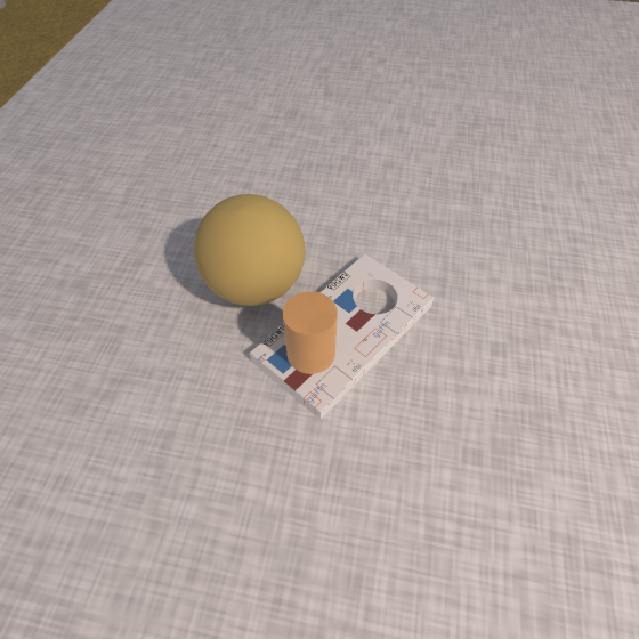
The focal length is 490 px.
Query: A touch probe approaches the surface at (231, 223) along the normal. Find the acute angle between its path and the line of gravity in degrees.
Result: 20 deg
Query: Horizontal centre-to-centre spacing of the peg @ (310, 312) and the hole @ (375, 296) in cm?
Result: 6.1 cm
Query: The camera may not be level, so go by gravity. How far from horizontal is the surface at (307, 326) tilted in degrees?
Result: 0 deg
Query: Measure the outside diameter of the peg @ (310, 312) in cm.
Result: 3.0 cm
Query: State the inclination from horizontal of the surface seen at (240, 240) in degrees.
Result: 35 deg
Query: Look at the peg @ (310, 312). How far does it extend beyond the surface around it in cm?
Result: 4.2 cm
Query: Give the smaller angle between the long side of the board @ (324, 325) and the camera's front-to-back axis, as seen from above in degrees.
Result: 43 deg
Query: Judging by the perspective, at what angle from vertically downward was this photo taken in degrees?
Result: 36 deg
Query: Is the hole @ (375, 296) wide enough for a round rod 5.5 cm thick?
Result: No
